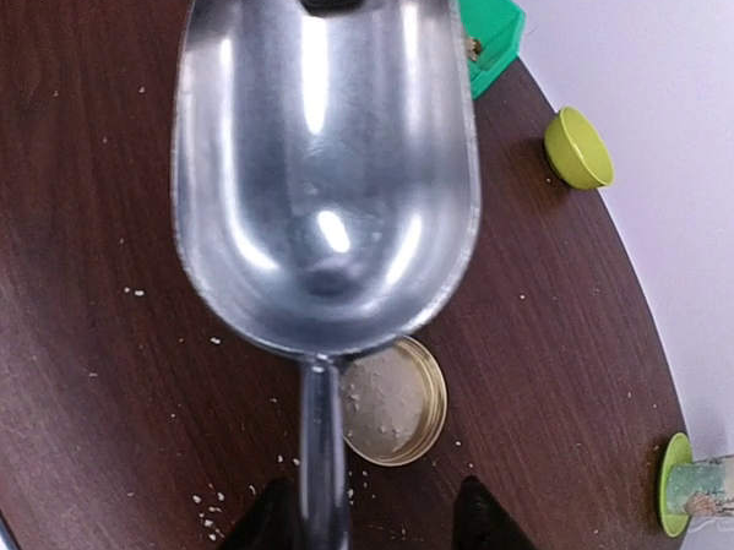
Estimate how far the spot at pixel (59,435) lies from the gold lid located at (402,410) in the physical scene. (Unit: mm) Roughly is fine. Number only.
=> 206
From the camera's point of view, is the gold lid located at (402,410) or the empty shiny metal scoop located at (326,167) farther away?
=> gold lid
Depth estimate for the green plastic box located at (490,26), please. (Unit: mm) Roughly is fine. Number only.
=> 454
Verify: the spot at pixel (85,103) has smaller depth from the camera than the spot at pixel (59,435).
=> No
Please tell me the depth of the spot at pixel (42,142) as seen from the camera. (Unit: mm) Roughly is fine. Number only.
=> 191
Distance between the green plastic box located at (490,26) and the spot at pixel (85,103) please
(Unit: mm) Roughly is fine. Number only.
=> 469
